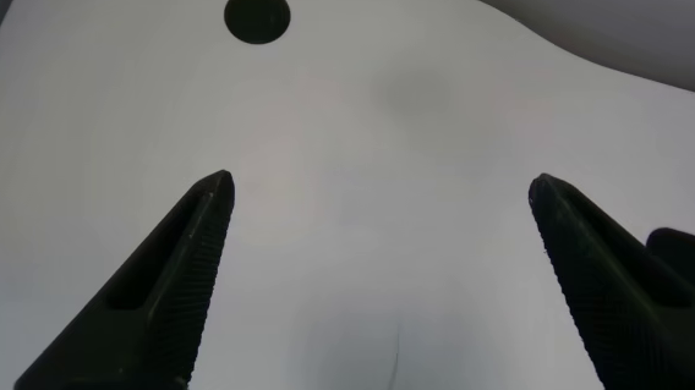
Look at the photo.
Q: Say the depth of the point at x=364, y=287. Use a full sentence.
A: Measured from the camera, the point at x=364, y=287 is 33 cm away.
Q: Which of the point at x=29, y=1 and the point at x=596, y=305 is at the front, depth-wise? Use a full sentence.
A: Between the point at x=29, y=1 and the point at x=596, y=305, the one more in the foreground is the point at x=596, y=305.
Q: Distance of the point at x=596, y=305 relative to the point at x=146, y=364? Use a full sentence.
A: Measured in 3D, the distance from the point at x=146, y=364 to the point at x=596, y=305 is 10 cm.
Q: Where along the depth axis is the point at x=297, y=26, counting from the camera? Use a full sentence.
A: Measured from the camera, the point at x=297, y=26 is 37 cm away.
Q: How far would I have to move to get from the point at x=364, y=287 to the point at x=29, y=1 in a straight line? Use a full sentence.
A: The real-world distance between the point at x=364, y=287 and the point at x=29, y=1 is approximately 39 cm.
